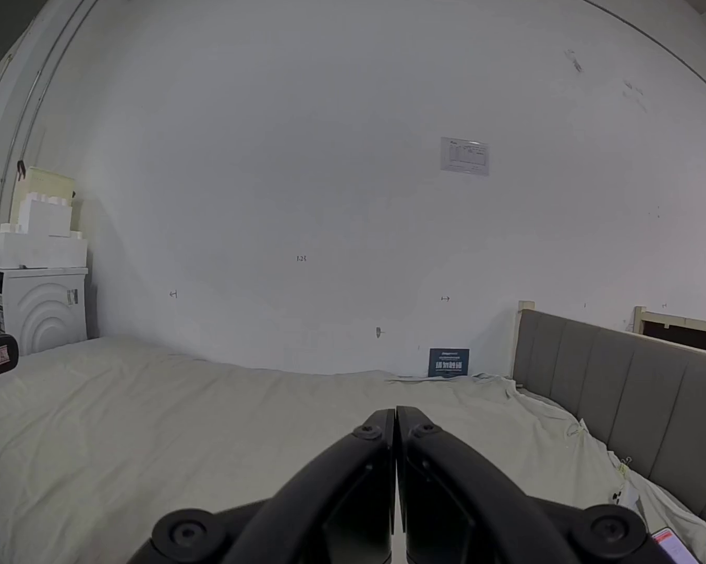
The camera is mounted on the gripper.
The 3D distance between the surface at (467, 384) and the surface at (306, 232) comes to 88.5 cm.
The surface at (504, 52) lies at roughly 112.9 cm from the camera.
The surface at (306, 232) sits 122.7 cm from the camera.
The distance between the lens and the surface at (198, 196) is 126.0 cm.
The z-distance from the camera to the surface at (452, 219) is 118.4 cm.
Looking through the camera, the surface at (467, 384) is about 102.3 cm away.
The camera is separated from the surface at (536, 58) by 111.5 cm.
